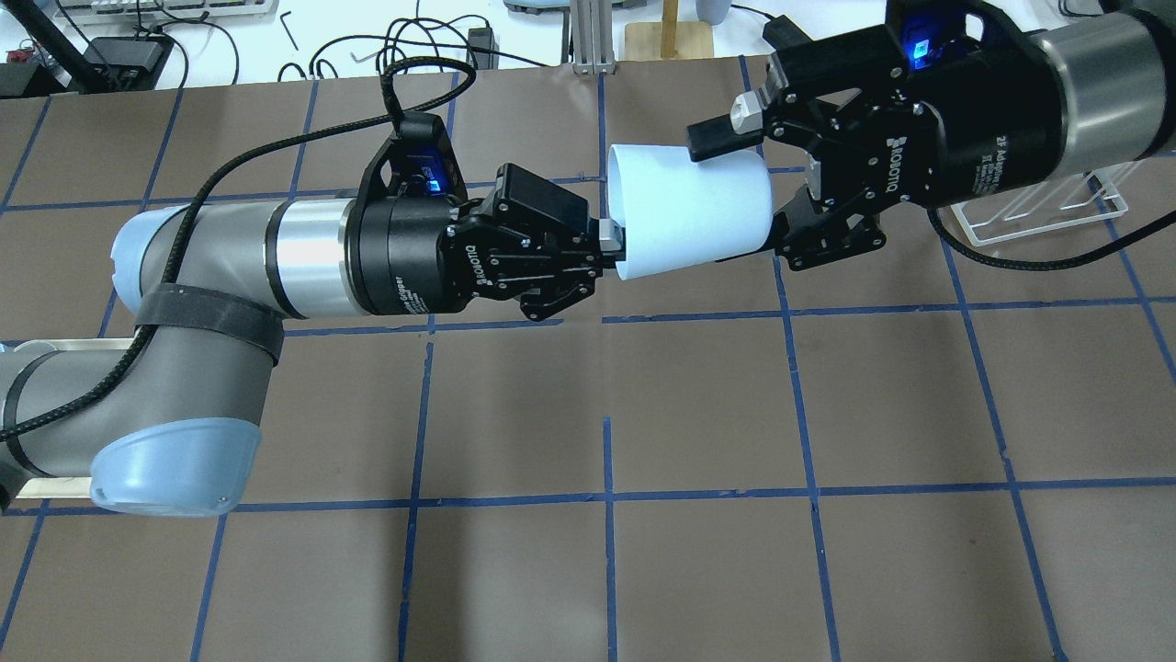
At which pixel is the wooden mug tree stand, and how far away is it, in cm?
(671, 38), 116.1 cm
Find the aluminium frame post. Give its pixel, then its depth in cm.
(593, 20), 97.0 cm
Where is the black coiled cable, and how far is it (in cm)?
(405, 31), 122.9 cm
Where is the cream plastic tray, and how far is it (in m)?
(45, 487), 0.823 m
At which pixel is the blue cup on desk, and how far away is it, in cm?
(711, 12), 118.1 cm
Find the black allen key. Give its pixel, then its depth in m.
(285, 26), 1.282 m
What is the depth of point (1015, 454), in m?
0.778
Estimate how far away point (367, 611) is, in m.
0.746
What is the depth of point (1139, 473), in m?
0.767
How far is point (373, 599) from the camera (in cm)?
75.0
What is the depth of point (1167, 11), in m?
0.299
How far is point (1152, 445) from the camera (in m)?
0.775
